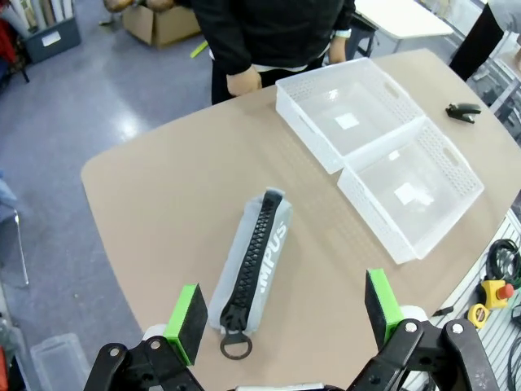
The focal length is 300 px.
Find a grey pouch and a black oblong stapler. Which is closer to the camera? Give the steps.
Grey pouch: pixel (239, 297), depth: about 34.9 cm
Black oblong stapler: pixel (464, 112), depth: about 69.9 cm
Depths: 34.9 < 69.9
Closer: grey pouch
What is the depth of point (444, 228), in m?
0.48
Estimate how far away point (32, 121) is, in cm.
158.4
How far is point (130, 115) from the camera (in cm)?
169.5
